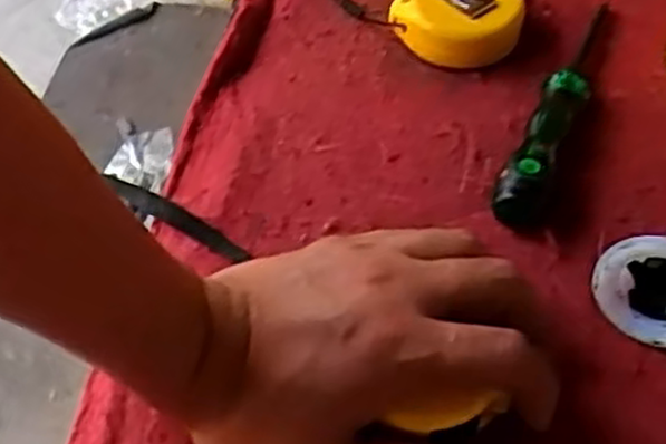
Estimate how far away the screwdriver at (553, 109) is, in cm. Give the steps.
Edges: (601, 5), (519, 232)
Real span parallel to the image plane ≈ 12.9 cm
Span in pixels = √((601 − 519)² + (232 − 5)²) = 241 px
Focal length ≈ 890 px
Depth = focal length × real span / span in pixels = 890 × 12.9 / 241 = 47.6 cm
